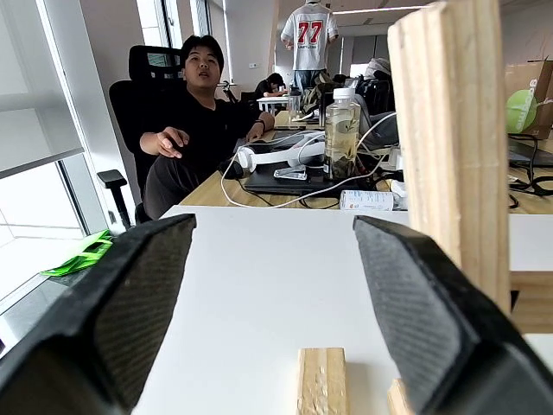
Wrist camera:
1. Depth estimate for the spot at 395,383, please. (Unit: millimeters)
182 millimeters
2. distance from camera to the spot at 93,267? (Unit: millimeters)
61 millimeters
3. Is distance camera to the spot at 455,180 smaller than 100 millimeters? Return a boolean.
true
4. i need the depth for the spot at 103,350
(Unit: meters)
0.05 meters
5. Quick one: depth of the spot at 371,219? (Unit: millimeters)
94 millimeters
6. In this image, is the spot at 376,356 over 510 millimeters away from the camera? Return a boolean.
false
